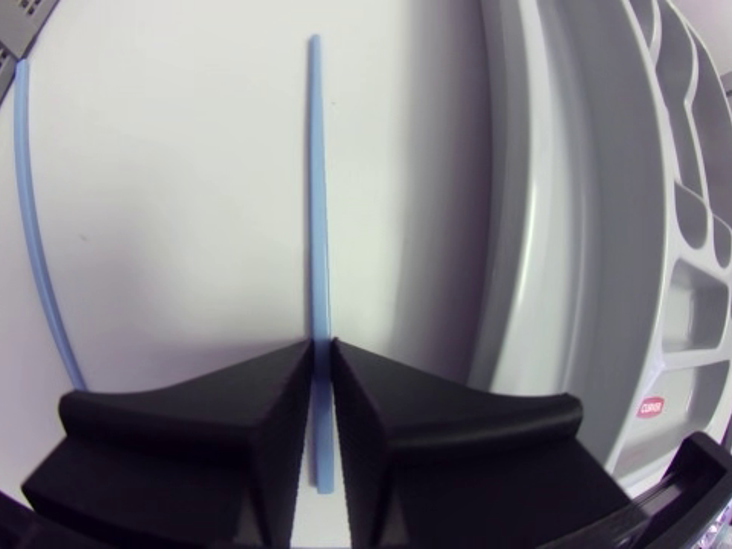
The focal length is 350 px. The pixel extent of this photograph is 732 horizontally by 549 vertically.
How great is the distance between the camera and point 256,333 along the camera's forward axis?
110 mm

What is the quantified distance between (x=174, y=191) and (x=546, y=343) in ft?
0.522

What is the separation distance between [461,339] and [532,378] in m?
0.042

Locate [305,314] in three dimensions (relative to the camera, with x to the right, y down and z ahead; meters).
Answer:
(-0.020, 0.014, 0.114)

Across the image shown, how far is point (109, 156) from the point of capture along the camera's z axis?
0.319ft

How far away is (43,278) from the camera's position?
9.0 centimetres

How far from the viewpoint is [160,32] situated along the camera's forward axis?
0.101 m

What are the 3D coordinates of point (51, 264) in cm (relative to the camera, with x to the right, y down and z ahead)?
(-11.8, -0.2, 9.1)

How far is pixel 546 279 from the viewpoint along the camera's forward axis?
0.444ft

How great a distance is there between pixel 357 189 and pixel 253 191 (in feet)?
0.118

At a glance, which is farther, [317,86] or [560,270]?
[560,270]

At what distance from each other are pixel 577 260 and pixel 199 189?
16.0cm

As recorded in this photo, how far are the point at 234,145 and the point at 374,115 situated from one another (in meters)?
0.053

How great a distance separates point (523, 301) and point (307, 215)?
7.3 cm

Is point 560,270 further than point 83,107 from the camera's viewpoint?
Yes

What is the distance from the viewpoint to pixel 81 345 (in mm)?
94

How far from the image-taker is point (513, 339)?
0.280ft

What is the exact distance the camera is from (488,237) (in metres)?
0.126

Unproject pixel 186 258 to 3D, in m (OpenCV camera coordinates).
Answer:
(-0.059, -0.005, 0.105)

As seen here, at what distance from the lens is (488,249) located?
0.122 metres

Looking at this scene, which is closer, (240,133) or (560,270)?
(240,133)
